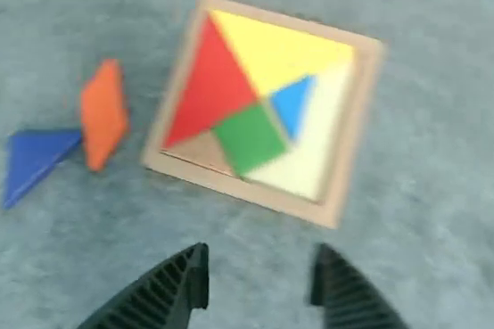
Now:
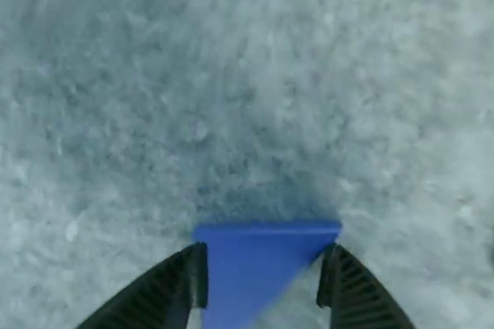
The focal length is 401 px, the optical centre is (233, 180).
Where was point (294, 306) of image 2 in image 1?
[48, 182]
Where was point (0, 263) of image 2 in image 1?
out of view
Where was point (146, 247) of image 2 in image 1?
out of view
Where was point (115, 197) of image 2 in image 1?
out of view
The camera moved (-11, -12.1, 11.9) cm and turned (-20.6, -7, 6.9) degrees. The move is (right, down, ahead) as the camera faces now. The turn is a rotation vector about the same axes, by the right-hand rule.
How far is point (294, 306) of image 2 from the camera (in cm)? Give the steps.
Same point in image 1: (48, 182)
Lens distortion: small
Without the rotation = (48, 182) rotated by (20.6, 7, -6.9) degrees = (89, 56)
Shift in y = 56 − 306 = -250 px
Pixels from centre = 56 − 180 = -124 px
Depth = (focal length × move down − pixels from centre × move ahead) ÷ shift = (401 × (-12.1) − (-124) × 11.9) ÷ (-250) = (-4852.1 − (-1475.6)) ÷ (-250) = -3376.5 ÷ (-250) = 13.5 cm
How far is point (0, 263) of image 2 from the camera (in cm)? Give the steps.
Same point in image 1: out of view, so can't triangulate
Estimated depth ≈ 15.5 cm
